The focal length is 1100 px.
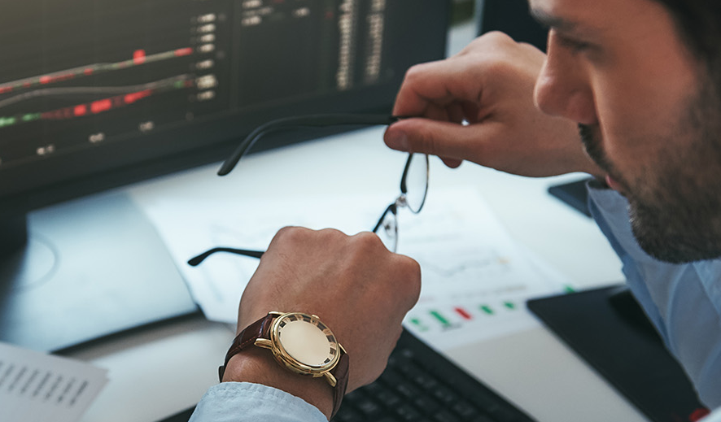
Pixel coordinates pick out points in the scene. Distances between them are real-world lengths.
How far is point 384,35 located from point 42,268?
16.1 inches

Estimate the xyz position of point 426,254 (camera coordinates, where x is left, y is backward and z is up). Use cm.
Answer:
(-7, -115, -4)

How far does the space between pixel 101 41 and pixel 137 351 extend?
0.27 metres

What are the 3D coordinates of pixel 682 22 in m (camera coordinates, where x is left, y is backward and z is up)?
(-0.17, -0.59, 0.10)

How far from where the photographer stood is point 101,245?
1101 mm

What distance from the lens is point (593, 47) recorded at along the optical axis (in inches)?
25.3

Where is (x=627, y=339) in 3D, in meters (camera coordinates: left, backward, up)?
(-0.24, -1.04, -0.12)

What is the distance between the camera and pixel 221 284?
3.44 feet

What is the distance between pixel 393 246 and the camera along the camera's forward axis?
965 millimetres

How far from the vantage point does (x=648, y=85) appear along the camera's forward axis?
2.08 feet

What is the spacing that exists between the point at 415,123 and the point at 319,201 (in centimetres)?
32

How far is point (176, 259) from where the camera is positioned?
1.09m

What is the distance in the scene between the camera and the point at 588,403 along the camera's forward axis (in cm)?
95

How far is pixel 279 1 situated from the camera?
1002mm

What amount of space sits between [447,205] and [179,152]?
1.20 feet

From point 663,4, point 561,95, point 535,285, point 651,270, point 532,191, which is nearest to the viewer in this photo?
point 663,4

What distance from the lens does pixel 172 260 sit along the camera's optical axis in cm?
109

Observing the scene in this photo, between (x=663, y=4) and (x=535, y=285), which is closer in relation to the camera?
(x=663, y=4)

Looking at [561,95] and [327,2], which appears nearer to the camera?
[561,95]

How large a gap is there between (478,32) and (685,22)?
83cm

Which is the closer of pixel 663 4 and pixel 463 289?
pixel 663 4

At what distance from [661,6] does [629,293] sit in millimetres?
533

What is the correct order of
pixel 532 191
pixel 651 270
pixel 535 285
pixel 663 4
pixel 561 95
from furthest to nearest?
pixel 532 191
pixel 535 285
pixel 651 270
pixel 561 95
pixel 663 4
